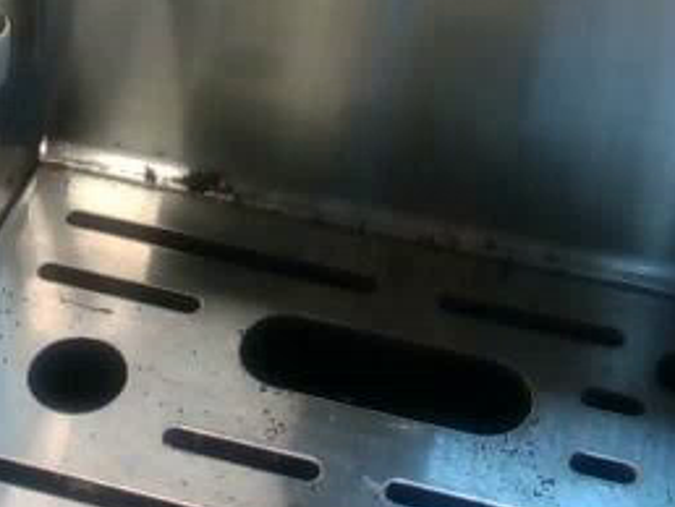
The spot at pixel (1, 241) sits 13 in from the camera.
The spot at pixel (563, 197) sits 13 in from the camera.
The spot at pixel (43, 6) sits 13 in from the camera.
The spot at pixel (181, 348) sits 12 in from the camera.
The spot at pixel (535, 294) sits 13 in from the camera.
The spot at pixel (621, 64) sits 12 in from the camera.
